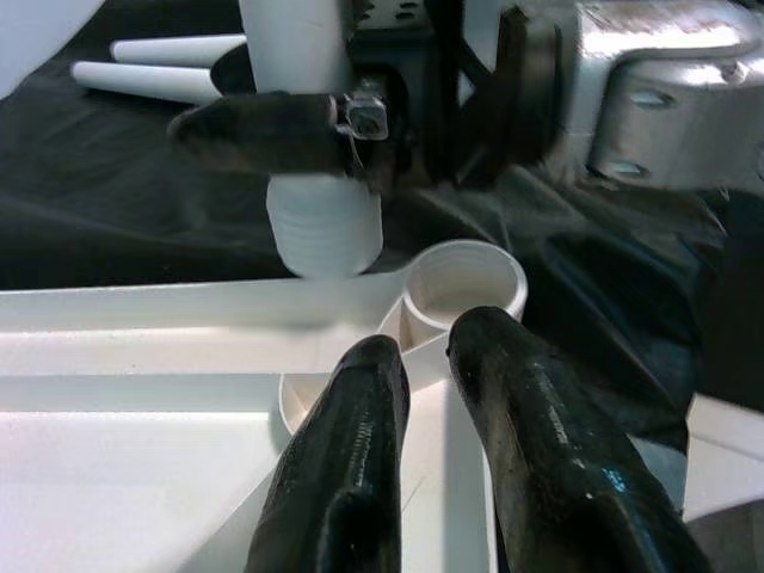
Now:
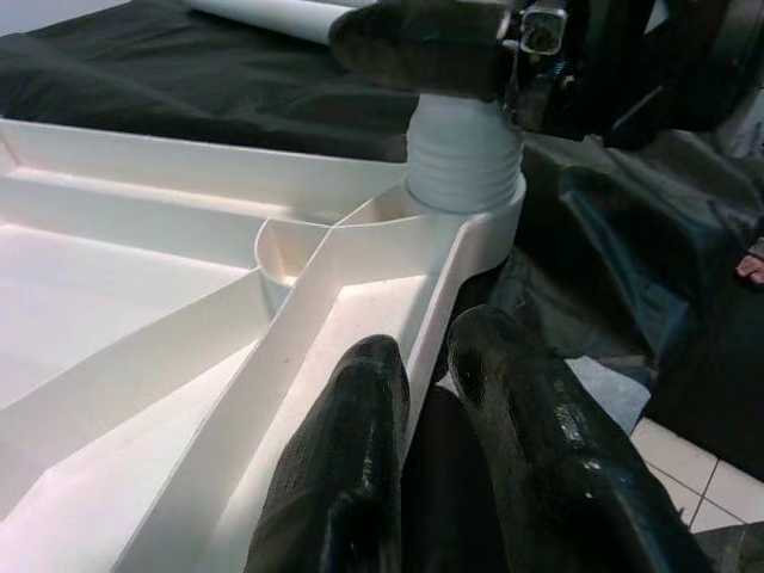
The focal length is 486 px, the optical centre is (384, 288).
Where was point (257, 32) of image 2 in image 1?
[172, 111]
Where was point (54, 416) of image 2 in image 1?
out of view
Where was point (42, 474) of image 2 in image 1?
out of view
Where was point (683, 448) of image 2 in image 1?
hidden
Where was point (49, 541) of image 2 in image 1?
out of view
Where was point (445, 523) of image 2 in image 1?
out of view
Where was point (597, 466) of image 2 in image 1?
on the gripper
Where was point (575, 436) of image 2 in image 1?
on the gripper
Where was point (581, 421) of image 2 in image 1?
on the gripper
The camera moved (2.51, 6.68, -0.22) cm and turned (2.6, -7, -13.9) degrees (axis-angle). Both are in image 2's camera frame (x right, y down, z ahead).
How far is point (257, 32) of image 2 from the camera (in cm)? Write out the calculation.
In image 1: (172, 111)
Lens distortion: small
Corrected for the turn = (172, 111) rotated by (-2.6, 7, 13.9) degrees = (284, 106)
Shift in y = 106 - 32 = 74 px
Pixels from centre = 106 - 288 = -182 px
Depth = (focal length · move down - pixels from centre · move ahead) / shift = (486 · 6.68 - (-182) · (-0.22)) / 74 = (3246.48 - 40.04) / 74 = 3206.44 / 74 = 43.3 cm
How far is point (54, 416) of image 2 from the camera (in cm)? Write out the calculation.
In image 1: out of view, so can't triangulate
Estimated depth ≈ 15.0 cm
